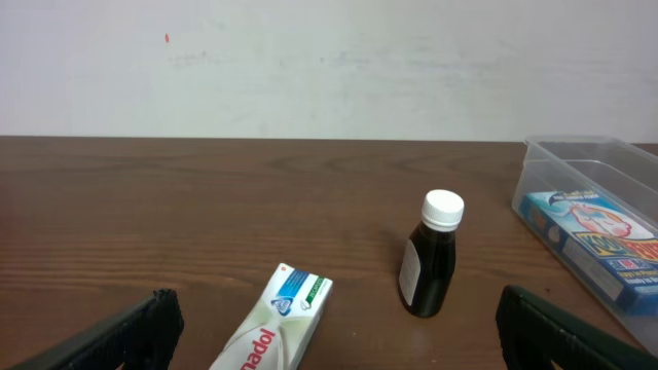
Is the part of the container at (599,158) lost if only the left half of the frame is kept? Yes.
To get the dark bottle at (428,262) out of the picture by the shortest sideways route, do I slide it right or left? Right.
